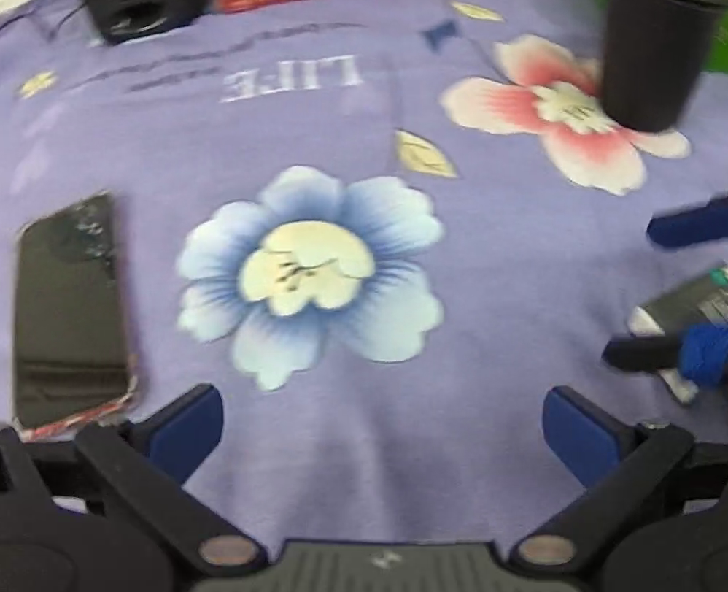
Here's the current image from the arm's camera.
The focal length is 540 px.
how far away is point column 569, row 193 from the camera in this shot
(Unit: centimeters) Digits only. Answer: 27.9
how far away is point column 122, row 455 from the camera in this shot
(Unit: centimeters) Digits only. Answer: 8.4
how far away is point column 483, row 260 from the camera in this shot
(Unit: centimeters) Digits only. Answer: 26.1
